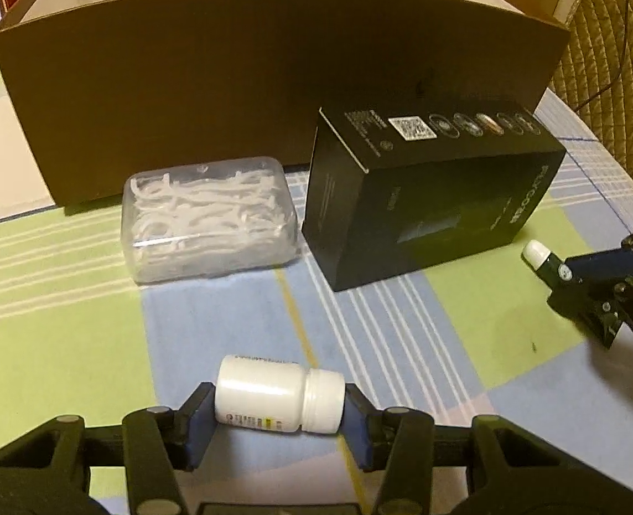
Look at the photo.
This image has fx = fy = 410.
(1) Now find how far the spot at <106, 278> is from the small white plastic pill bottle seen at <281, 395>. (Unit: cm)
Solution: About 11.5 cm
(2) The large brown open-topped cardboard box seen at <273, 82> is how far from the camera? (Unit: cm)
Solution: About 19.5 cm
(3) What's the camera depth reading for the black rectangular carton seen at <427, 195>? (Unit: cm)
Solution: About 16.9 cm
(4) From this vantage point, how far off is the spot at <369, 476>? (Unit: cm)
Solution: About 15.0 cm
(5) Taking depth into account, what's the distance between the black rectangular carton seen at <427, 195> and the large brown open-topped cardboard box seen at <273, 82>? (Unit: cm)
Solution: About 9.6 cm
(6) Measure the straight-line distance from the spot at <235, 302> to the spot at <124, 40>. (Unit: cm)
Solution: About 13.3 cm
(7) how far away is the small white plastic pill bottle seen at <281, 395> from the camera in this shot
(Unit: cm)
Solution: About 13.8 cm
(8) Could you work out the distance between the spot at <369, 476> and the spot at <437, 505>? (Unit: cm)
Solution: About 3.3 cm
